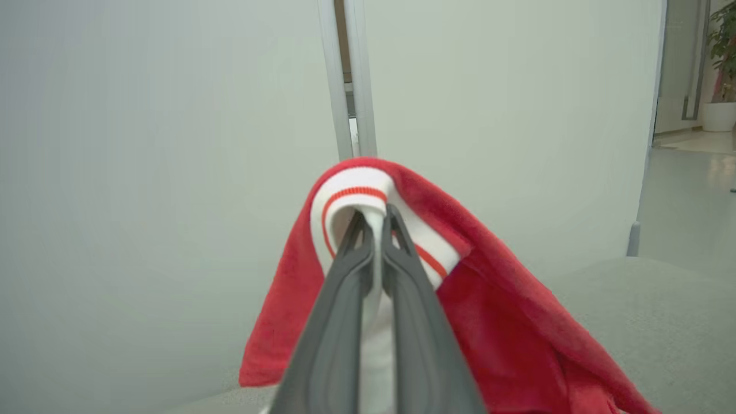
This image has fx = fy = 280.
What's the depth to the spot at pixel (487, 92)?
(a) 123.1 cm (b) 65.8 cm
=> b
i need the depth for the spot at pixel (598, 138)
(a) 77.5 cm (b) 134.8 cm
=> a
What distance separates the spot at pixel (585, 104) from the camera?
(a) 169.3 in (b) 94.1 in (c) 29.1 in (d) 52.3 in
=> c
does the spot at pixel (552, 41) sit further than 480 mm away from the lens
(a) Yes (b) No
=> a
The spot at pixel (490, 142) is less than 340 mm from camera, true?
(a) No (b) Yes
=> a
